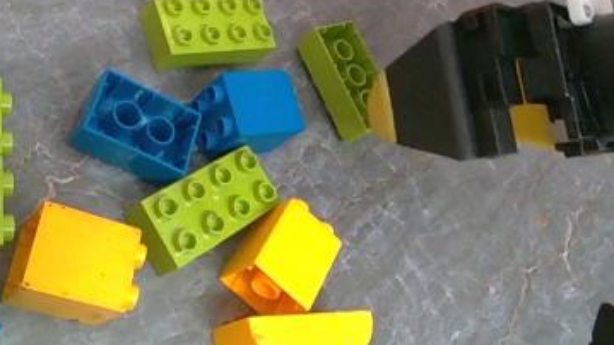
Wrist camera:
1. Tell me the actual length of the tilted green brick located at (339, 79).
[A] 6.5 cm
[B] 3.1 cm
[A]
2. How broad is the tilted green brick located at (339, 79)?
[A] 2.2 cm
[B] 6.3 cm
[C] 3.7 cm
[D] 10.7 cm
[C]
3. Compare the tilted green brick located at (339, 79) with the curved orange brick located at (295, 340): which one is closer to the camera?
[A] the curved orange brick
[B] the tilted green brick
[A]
